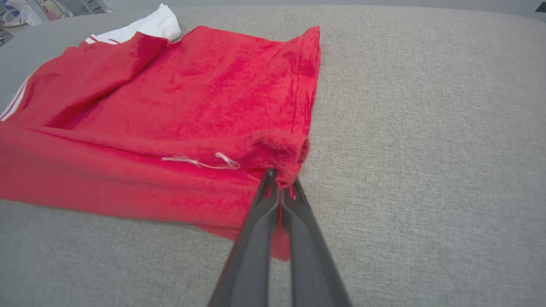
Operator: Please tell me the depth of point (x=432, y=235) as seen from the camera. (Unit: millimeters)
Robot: 148 millimeters.
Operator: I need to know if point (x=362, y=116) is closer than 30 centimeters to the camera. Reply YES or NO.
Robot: YES.
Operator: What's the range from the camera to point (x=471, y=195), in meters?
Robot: 0.16 meters.
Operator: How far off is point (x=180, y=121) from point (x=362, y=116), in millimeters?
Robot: 178 millimeters.
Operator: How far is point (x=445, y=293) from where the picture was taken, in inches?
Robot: 5 inches.
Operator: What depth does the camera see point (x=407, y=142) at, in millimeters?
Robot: 181 millimeters.
